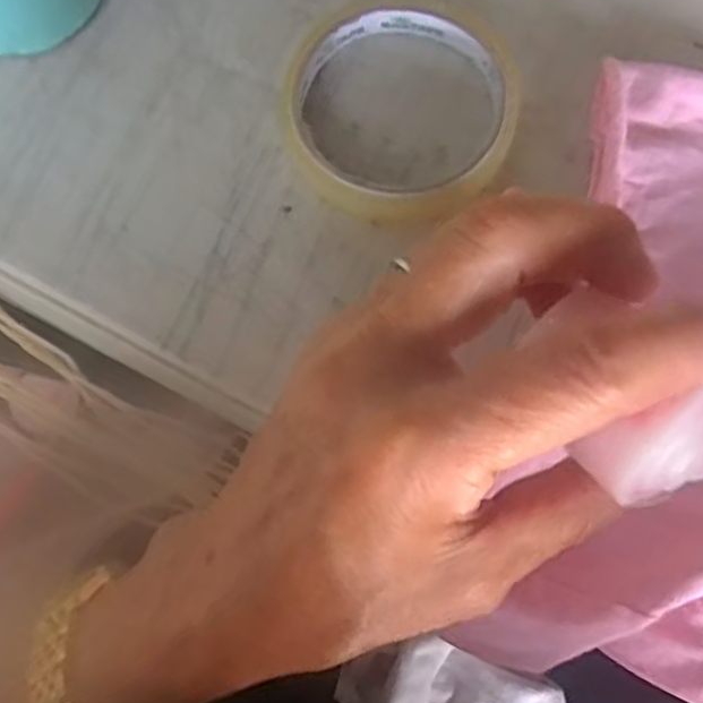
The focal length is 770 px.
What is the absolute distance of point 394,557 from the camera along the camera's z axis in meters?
0.162

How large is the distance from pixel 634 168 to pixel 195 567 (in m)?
0.206

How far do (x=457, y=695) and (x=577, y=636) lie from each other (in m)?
0.167

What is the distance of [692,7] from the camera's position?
0.310 meters

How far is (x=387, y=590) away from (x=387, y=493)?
31 millimetres

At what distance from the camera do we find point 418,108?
0.297 m

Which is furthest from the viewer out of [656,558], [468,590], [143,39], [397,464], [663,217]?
[143,39]

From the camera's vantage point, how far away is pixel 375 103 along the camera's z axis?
297mm

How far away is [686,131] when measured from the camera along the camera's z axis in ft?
0.934

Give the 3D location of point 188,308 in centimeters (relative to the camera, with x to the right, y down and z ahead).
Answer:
(-5.8, -1.5, 27.5)

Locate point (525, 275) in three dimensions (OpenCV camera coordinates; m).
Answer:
(0.036, -0.016, 0.158)

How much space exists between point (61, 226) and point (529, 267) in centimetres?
19.3

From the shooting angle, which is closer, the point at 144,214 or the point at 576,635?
the point at 576,635

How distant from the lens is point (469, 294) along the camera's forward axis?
15.7 centimetres

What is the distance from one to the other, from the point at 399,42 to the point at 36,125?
0.469 feet

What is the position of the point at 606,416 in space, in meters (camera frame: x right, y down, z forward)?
(0.049, 0.012, 0.145)

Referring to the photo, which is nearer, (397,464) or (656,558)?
(397,464)

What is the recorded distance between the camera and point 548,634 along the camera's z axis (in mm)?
235

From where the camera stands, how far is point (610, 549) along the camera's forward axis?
235 millimetres

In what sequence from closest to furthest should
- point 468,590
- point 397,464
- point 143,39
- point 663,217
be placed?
point 397,464 < point 468,590 < point 663,217 < point 143,39

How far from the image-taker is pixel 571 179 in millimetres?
284

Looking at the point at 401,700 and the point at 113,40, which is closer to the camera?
the point at 113,40

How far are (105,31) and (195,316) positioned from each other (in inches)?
4.93
